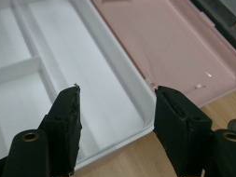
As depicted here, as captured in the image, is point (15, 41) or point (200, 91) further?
point (200, 91)

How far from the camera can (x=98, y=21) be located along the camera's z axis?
22.2cm

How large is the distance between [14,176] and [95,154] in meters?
0.105

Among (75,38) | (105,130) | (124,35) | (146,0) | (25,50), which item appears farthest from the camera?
(146,0)

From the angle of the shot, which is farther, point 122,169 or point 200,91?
point 122,169

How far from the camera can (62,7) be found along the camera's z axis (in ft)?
0.830

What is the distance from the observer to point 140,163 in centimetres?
28.5

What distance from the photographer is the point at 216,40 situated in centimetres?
29.1

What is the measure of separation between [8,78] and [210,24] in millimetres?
271

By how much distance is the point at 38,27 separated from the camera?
0.757 feet

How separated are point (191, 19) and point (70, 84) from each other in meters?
0.214

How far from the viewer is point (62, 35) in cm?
23.2

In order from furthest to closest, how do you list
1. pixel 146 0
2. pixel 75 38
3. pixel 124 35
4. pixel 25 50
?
1. pixel 146 0
2. pixel 124 35
3. pixel 75 38
4. pixel 25 50

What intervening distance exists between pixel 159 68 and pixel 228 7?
1449 mm

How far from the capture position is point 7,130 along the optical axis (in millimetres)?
170

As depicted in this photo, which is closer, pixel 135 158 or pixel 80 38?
pixel 80 38

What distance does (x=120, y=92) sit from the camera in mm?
210

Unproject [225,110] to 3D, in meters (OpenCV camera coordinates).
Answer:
(0.181, 0.037, 0.358)

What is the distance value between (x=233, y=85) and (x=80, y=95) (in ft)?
0.644

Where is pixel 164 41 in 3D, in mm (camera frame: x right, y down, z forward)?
(63, -65, 285)

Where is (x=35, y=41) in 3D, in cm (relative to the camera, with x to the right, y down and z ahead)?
(-9.2, -5.3, 22.0)

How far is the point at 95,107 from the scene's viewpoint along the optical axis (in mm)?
197

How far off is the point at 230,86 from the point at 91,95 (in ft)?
0.593
